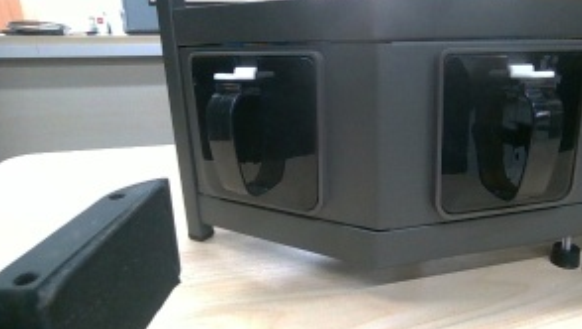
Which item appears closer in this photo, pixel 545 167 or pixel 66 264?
pixel 66 264

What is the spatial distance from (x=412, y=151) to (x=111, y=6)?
3.71m

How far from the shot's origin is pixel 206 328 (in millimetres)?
198

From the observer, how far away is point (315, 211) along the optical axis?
21.9 cm

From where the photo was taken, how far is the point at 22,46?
55.34 inches

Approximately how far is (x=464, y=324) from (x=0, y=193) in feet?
1.24

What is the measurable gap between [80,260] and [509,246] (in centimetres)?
21.2

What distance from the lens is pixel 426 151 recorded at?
0.20 m

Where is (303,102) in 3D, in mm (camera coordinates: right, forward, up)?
(7, 207, 30)

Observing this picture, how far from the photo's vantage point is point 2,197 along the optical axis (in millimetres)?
374

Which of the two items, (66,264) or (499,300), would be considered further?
(499,300)

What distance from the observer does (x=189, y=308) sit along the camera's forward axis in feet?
0.70

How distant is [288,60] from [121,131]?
4.785 feet

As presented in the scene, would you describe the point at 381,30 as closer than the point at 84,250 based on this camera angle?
No

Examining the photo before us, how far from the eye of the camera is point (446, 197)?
20.4cm

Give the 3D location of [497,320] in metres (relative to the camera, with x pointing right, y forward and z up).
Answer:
(0.095, 0.188, -0.072)

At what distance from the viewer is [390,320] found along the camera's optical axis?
7.62 inches

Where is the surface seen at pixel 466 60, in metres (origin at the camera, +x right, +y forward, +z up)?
(0.081, 0.190, 0.048)

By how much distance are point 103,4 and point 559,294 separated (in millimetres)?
3770

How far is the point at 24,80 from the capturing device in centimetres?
143.5

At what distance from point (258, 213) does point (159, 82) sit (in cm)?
138.3
